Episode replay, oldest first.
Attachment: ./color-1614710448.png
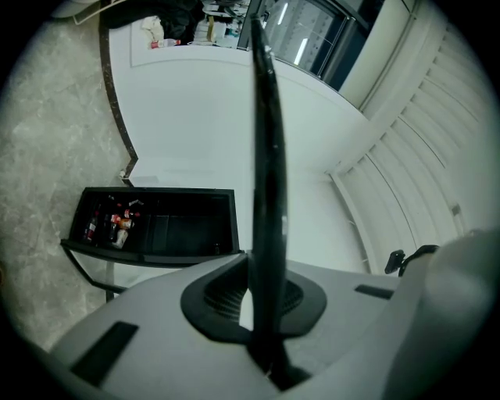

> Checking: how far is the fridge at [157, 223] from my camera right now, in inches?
28.4 inches
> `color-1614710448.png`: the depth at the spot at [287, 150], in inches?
48.6 inches
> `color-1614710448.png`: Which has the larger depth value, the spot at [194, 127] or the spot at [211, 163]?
the spot at [211, 163]
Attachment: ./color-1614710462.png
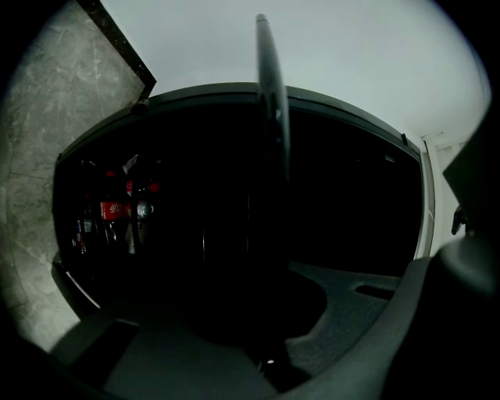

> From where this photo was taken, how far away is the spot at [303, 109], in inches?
3.7 inches
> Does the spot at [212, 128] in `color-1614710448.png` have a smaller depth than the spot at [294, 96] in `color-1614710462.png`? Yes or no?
no
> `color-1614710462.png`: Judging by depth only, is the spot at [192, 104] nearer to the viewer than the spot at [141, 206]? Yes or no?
yes
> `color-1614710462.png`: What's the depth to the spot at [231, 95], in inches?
3.6 inches
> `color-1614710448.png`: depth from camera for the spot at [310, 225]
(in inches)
48.2 inches
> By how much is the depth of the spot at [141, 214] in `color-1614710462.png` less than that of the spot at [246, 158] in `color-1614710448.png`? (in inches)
38.1 inches
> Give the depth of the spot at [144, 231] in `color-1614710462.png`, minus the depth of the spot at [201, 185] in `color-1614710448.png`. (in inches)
-30.1 inches
